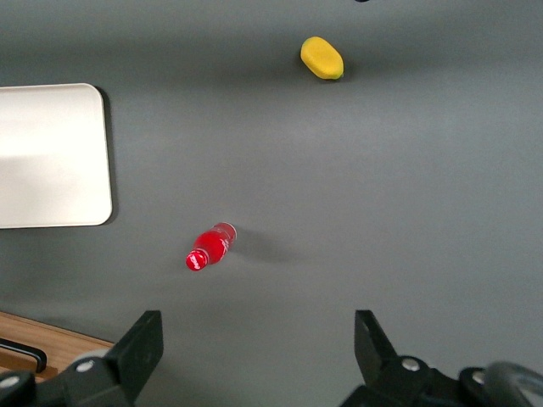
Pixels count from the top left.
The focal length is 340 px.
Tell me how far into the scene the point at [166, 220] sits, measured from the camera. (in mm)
It's roughly 631 millimetres from the lens.
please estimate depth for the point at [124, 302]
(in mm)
Its depth is about 658 millimetres.
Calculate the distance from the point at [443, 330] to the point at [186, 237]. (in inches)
I get 20.1 inches.
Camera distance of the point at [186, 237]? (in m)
I'd estimate 0.632 metres.
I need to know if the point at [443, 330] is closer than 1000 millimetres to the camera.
Yes.
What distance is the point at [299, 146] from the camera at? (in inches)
It's 23.7 inches away.
